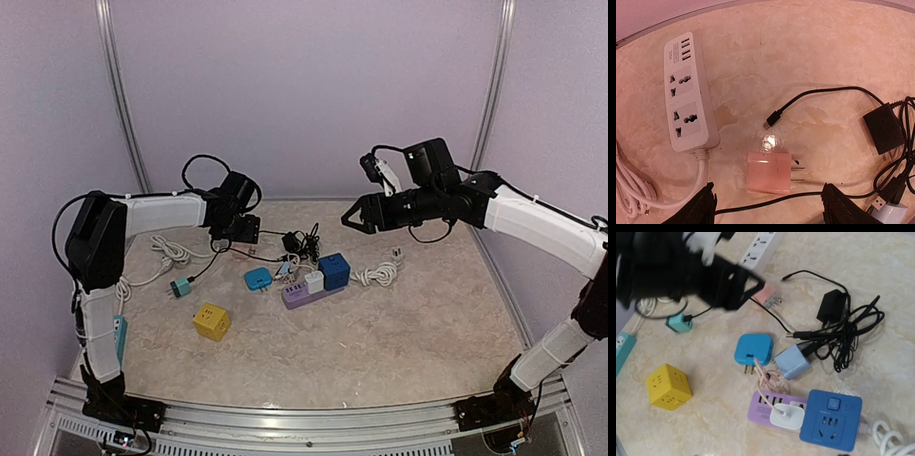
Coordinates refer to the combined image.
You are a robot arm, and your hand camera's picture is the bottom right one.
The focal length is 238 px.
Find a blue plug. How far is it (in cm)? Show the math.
Location: (752, 349)
Endpoints: (750, 374), (755, 334)
Size in the image = √((755 - 750)² + (374 - 334)²) = 40 px
Real size ≈ 7.1 cm
Depth = focal length × real size / size in the image = 238 × 7.1 / 40 = 42.2 cm
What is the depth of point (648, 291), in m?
0.26
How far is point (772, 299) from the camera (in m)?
0.44
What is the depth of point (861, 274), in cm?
40.6
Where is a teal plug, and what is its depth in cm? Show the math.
Location: (679, 322)
Endpoints: (665, 322), (692, 322)
Size in the image = 692 - 665 = 27 px
Real size ≈ 5.9 cm
Depth = focal length × real size / size in the image = 238 × 5.9 / 27 = 52.0 cm
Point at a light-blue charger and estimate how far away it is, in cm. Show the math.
Location: (793, 363)
Endpoints: (783, 350), (800, 374)
Size in the image = √((800 - 783)² + (374 - 350)²) = 29 px
Real size ≈ 4.4 cm
Depth = focal length × real size / size in the image = 238 × 4.4 / 29 = 36.1 cm
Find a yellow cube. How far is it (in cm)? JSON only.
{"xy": [667, 386], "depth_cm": 39.4}
